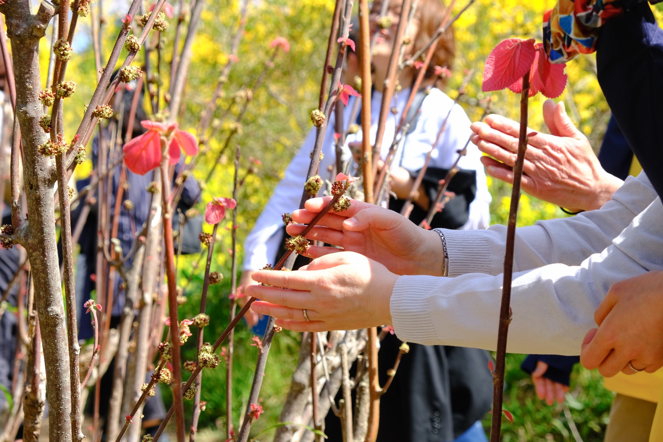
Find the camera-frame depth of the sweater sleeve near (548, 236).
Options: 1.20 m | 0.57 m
1.20 m
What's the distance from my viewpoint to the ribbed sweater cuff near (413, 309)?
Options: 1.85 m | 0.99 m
0.99 m
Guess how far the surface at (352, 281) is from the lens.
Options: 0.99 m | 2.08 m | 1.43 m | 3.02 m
0.99 m
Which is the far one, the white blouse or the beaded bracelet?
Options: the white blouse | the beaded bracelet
the white blouse
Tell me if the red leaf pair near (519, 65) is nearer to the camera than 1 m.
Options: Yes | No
Yes
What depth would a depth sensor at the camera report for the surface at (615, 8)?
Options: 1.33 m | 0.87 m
0.87 m
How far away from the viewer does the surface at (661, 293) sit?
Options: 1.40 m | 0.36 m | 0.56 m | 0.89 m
0.89 m
